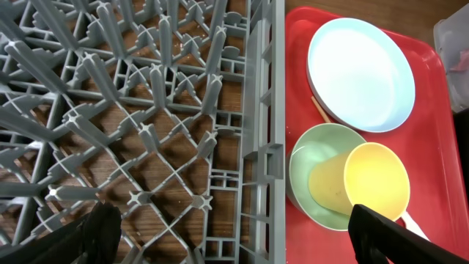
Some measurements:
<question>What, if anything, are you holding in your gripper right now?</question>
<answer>Nothing; the gripper is open.</answer>
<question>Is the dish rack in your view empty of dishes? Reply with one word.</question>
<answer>Yes</answer>
<question>Distance from the end of the fingers to the plate @ x=360, y=73, please. In centimetres, please. Round it. Number only.</question>
<answer>36</answer>
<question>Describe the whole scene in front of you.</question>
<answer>A grey dish rack with rows of upright prongs fills the left side of the view, standing on a brown wooden surface. On the right is a red tray holding a pale blue dish, a light green dish and a yellow cup. Dark gripper fingertips show at the bottom of the picture, and part of a clear container is at the upper right.</answer>
